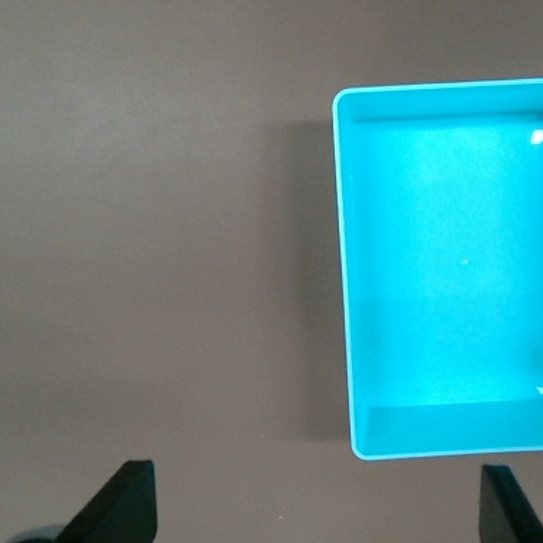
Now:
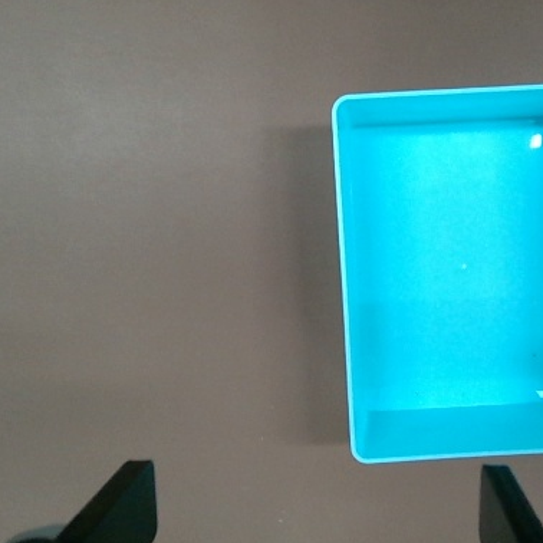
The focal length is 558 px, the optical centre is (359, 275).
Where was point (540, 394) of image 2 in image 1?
[541, 391]
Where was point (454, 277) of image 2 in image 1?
[456, 273]
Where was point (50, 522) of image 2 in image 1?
[50, 522]
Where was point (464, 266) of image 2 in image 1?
[466, 262]
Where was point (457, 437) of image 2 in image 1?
[458, 434]
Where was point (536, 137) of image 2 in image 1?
[538, 131]
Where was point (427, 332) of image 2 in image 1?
[428, 328]
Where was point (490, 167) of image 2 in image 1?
[492, 162]
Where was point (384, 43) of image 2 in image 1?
[385, 37]
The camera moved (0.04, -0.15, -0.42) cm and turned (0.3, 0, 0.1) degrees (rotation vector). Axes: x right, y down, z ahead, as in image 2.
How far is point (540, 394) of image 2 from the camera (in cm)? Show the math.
Same point in image 1: (541, 391)
Lens distortion: small
Without the rotation = (541, 391) rotated by (-0.3, 0, -0.1) degrees = (541, 394)
Parallax in x = 541 - 540 = 1 px, too small to triangulate
Depth: about 58.5 cm
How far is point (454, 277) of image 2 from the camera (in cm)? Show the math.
Same point in image 1: (456, 273)
Lens distortion: small
Without the rotation = (456, 273) rotated by (-0.3, 0, -0.1) degrees = (456, 276)
Parallax in x = 456 - 454 = 2 px, too small to triangulate
Depth: about 57.1 cm
